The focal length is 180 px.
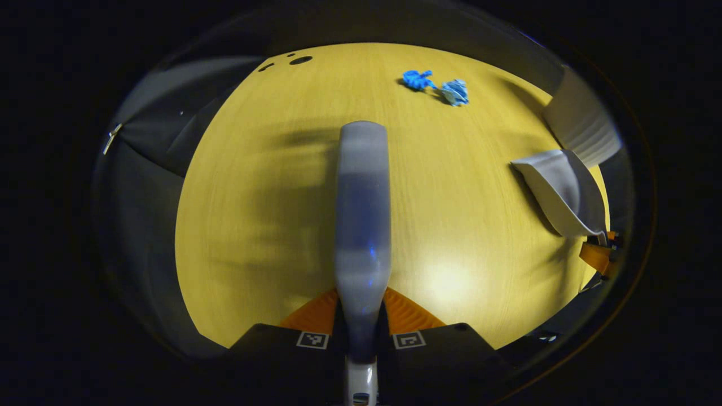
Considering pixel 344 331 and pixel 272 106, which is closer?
pixel 344 331

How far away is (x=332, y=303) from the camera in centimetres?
10.5

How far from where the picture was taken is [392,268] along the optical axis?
14.8 cm

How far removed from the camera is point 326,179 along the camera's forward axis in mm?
171

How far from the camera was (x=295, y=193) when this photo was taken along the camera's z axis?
0.551 feet

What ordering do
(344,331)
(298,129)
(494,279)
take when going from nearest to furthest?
(344,331) < (494,279) < (298,129)

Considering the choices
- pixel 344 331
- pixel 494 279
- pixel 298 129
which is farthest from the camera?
pixel 298 129

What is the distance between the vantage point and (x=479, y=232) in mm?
152

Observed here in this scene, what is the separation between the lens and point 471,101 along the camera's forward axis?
0.200 m

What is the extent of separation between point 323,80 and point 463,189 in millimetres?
277

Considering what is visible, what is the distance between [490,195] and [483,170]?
0.035 m

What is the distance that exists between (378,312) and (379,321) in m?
0.011

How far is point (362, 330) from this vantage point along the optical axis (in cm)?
8.7

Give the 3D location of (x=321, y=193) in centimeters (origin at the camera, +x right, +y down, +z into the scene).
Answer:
(-3.7, -1.4, 16.7)

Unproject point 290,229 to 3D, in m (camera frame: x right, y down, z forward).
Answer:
(-0.065, 0.024, 0.158)

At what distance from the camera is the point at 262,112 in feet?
0.677

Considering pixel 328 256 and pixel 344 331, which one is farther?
pixel 328 256

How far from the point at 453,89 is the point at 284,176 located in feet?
0.869

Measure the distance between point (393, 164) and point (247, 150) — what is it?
0.181m

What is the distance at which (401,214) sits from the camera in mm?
161

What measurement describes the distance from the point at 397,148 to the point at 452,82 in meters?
0.162

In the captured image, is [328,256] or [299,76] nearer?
[328,256]

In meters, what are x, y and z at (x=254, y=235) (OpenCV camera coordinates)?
(-0.106, 0.033, 0.157)
